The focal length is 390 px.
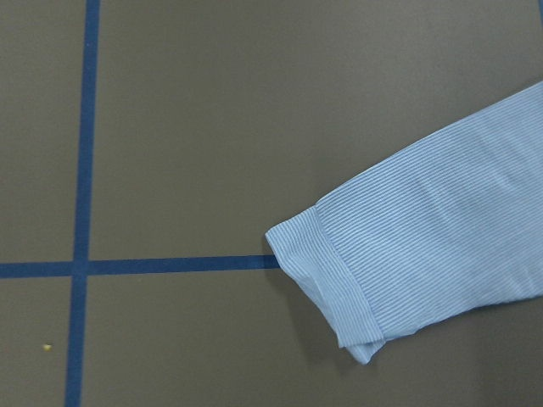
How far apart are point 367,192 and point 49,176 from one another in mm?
234

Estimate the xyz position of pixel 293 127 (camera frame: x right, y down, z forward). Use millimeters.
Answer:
(17, -62, 311)

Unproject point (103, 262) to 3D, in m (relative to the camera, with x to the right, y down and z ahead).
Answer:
(-0.117, 0.039, 0.274)

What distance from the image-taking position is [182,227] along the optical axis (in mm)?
286

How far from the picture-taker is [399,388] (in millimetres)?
294

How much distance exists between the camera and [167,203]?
0.287 metres

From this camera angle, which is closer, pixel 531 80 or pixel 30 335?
pixel 30 335

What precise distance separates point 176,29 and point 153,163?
0.109m

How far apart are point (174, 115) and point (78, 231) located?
0.353ft

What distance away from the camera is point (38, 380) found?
256 mm

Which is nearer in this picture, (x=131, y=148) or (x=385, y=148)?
(x=131, y=148)

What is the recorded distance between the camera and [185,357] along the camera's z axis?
0.896ft

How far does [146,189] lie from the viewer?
286mm

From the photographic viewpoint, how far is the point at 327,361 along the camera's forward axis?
0.947 feet

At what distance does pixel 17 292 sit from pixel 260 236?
0.169 meters

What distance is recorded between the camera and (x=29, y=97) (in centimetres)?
28.3

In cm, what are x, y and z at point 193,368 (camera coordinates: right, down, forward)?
(-5.4, 11.3, 27.3)

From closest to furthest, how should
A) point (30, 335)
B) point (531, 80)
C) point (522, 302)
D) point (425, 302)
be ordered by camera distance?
1. point (30, 335)
2. point (425, 302)
3. point (522, 302)
4. point (531, 80)

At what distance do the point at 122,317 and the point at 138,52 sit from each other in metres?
0.196

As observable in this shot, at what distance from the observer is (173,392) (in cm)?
26.9

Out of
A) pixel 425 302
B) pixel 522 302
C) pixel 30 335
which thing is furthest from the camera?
pixel 522 302

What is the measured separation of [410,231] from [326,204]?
7.1 cm

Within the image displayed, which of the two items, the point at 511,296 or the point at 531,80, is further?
the point at 531,80
